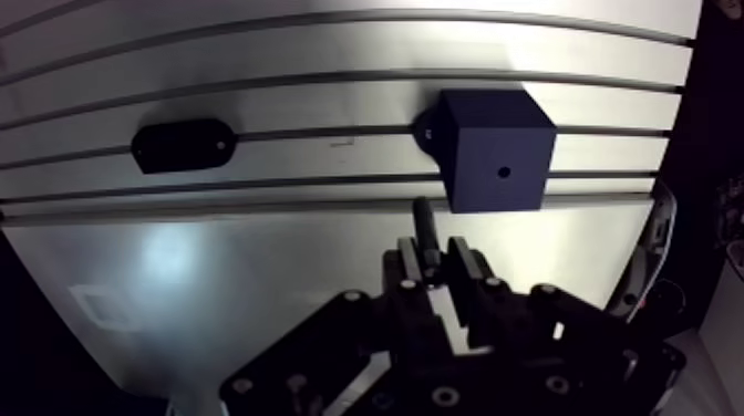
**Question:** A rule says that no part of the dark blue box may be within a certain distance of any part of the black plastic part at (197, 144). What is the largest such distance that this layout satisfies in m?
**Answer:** 0.163

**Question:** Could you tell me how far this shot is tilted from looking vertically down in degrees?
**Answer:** 36

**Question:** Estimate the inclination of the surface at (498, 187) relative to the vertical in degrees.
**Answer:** 89

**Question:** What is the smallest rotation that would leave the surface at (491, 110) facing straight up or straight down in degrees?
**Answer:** 86

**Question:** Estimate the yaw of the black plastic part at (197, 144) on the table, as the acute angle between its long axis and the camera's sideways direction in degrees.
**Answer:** 2

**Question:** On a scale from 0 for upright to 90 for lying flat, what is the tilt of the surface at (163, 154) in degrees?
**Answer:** 67

